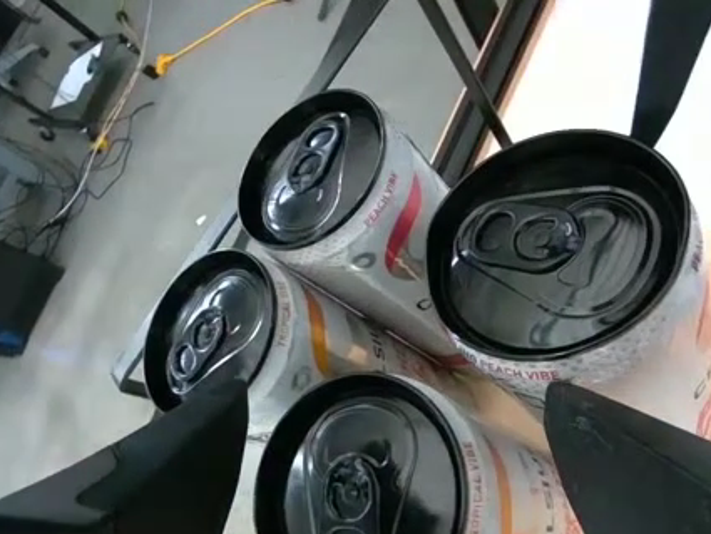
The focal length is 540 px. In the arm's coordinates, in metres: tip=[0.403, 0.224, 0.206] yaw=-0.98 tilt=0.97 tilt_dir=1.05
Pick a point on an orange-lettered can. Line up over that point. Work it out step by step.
Orange-lettered can: at (358, 487)
Where the gripper would land: (417, 412)
Error right in the image ≈ -0.014 m
Error up in the image ≈ -0.014 m
Image right, in the arm's axes = (cos(yaw), sin(yaw)) = (cos(-0.98), sin(-0.98)) = (0.557, -0.830)
Image up, in the arm's axes = (-sin(yaw), cos(yaw)) = (0.830, 0.557)
Move = error right · image right + error up · image up = -0.014 · (0.557, -0.830) + (-0.014) · (0.830, 0.557) = (-0.019, 0.004) m
New position = tip + move = (0.403, 0.224) + (-0.019, 0.004) = (0.384, 0.228) m
Distance to move = √((-0.019)² + 0.004²) = 0.019 m
Already lined up (within 0.02 m)? 0.019 < 0.02, so yes
